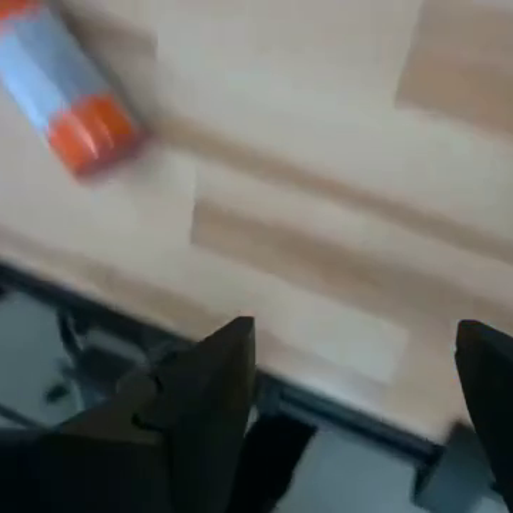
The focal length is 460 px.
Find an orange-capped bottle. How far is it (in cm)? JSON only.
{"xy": [23, 43], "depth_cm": 17.2}
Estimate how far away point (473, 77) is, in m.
0.16
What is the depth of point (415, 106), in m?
0.17
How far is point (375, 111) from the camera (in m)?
0.17
